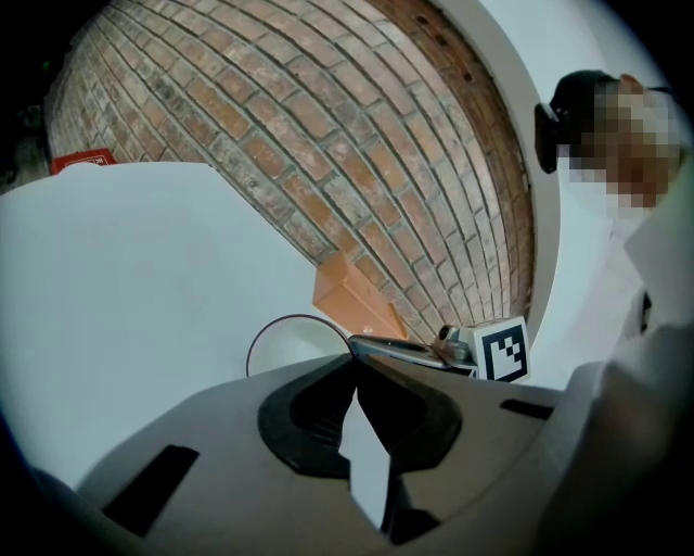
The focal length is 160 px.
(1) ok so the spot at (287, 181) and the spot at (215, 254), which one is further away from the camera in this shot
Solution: the spot at (287, 181)
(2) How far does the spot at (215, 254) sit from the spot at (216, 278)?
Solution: roughly 37 mm
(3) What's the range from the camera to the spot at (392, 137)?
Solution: roughly 272 mm
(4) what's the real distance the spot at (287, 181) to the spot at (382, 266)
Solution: roughly 295 mm
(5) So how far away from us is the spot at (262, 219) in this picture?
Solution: roughly 315 mm
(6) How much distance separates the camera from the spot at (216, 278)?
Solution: roughly 150 mm
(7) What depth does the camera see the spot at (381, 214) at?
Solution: roughly 352 mm
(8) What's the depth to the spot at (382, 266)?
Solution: roughly 418 mm
